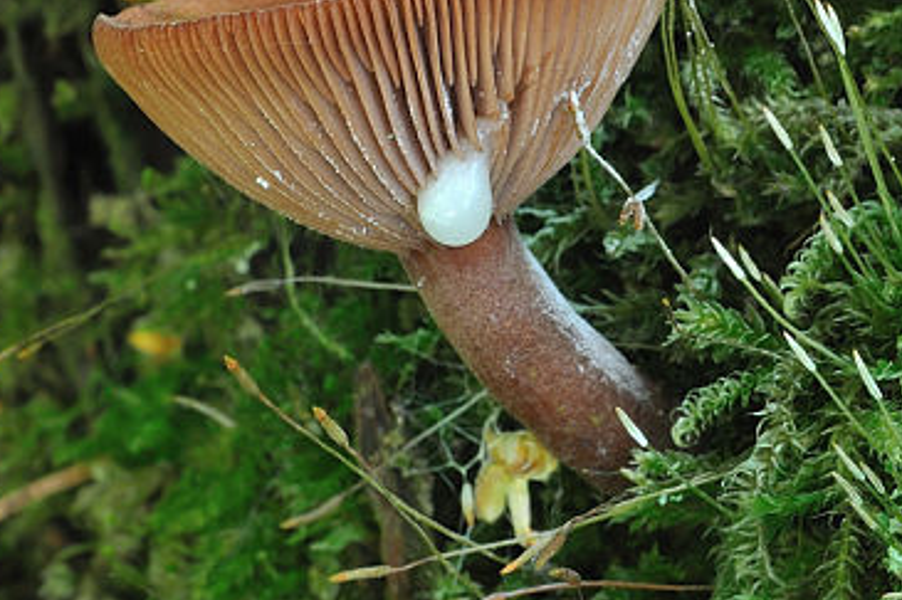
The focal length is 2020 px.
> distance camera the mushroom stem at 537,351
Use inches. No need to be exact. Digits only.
5
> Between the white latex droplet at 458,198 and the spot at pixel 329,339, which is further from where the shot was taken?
spot at pixel 329,339
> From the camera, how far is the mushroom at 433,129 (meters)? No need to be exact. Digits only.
0.12
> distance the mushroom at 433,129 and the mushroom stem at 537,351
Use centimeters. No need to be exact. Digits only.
2
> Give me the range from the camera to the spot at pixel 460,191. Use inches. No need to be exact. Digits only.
5
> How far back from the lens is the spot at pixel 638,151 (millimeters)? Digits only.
145
